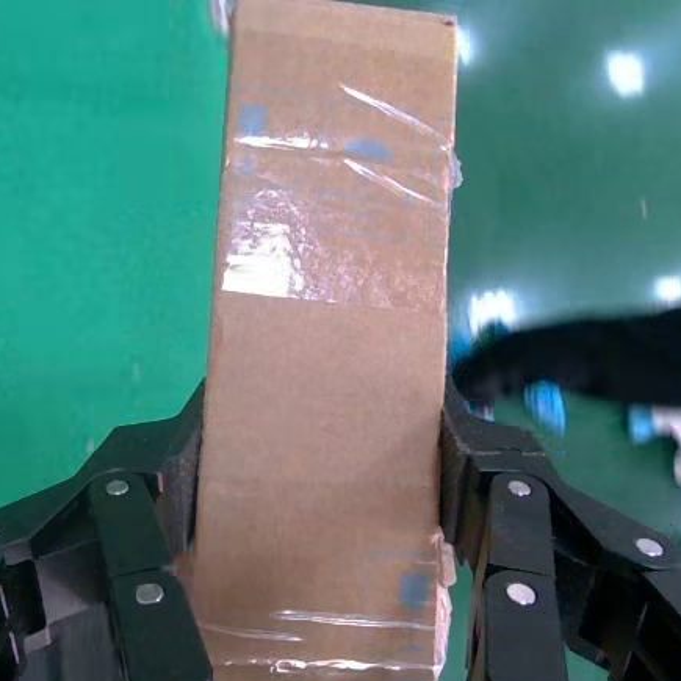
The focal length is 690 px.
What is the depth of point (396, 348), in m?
0.143
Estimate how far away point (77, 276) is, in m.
0.633
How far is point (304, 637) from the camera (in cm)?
13.7
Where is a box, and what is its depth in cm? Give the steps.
Location: (321, 572)
Edges: (210, 350), (444, 354)
Apparent size = √((444 - 210)² + (354 - 350)²) = 234 px
Physical size ≈ 4.9 cm
Distance = focal length · physical size / apparent size = 690 · 4.9 / 234 = 14.4 cm
